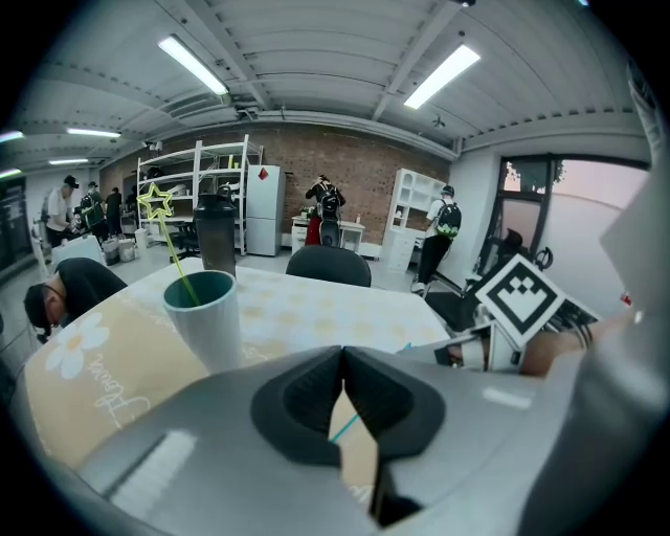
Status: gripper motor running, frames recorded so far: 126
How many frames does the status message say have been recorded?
126 frames
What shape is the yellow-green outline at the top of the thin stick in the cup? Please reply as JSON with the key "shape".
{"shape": "star"}
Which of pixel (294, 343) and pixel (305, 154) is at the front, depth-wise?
Pixel (294, 343)
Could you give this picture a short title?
Busy workshop seen from a gripper
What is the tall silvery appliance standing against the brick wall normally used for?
Keeping food and drinks cold
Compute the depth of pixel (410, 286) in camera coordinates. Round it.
~2.5 m
